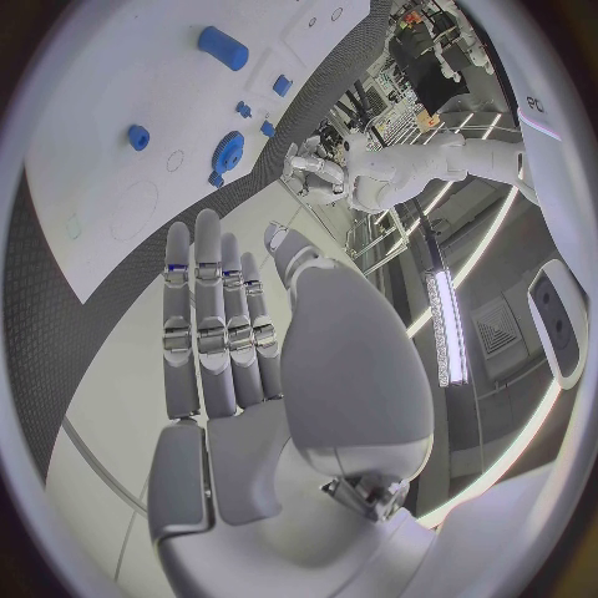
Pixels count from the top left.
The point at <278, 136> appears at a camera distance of 36cm.
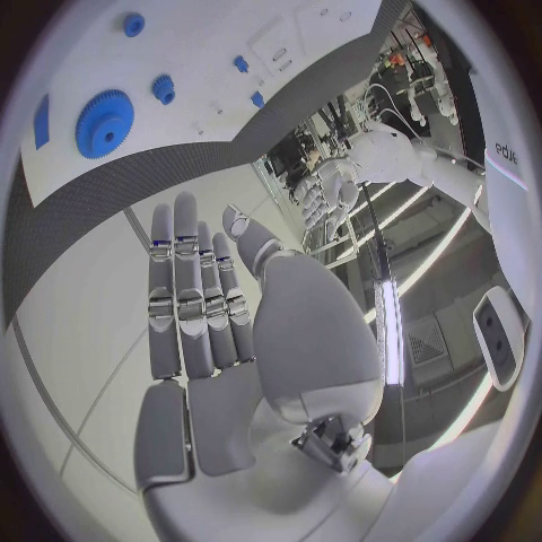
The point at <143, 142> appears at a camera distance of 14cm.
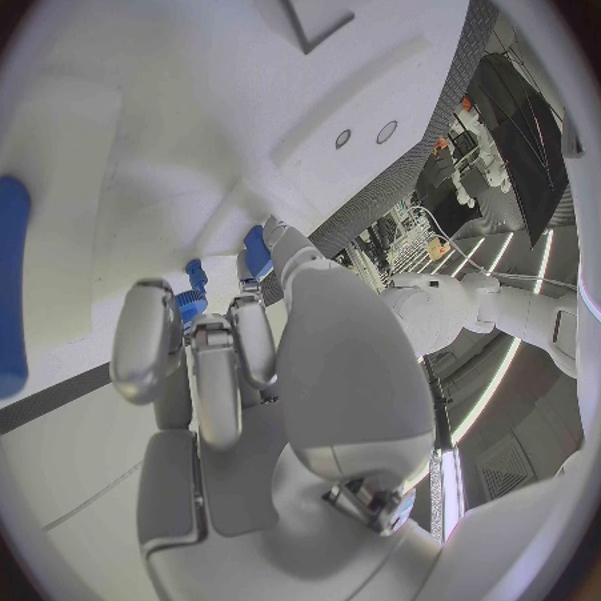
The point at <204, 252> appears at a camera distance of 12cm.
